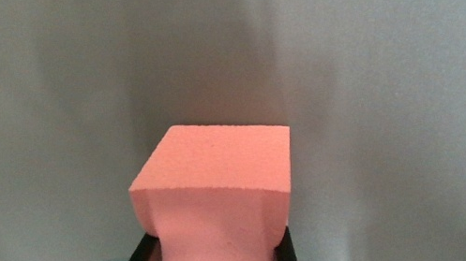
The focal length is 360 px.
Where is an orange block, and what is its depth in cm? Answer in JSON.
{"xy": [211, 192], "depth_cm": 12.5}
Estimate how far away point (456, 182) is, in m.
0.176
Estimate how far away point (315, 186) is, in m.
0.187
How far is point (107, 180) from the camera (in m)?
0.204
